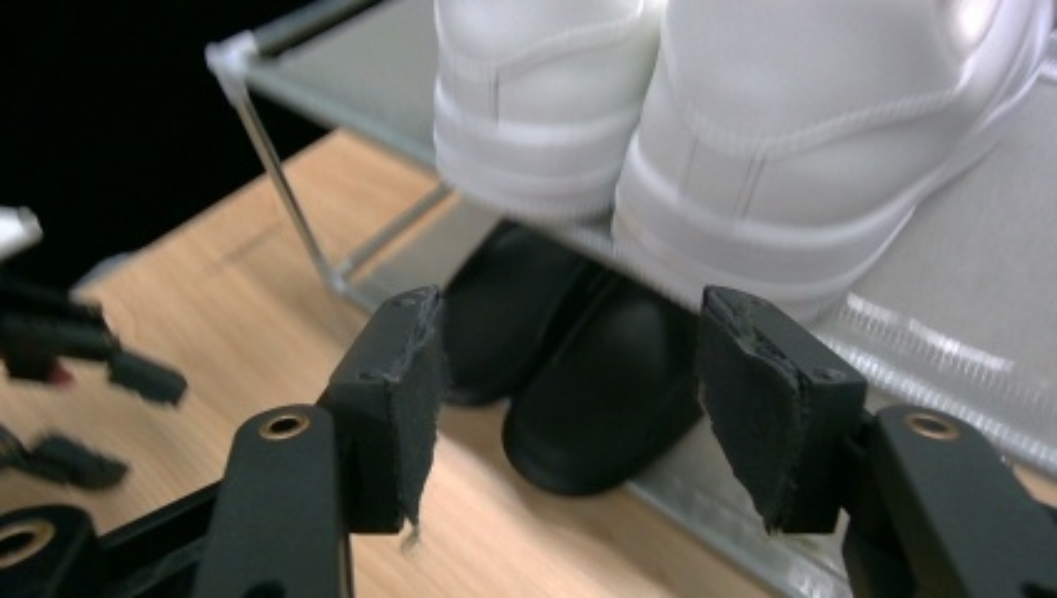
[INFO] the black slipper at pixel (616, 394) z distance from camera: 13 in
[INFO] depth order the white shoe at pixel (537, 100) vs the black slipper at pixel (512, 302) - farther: the black slipper
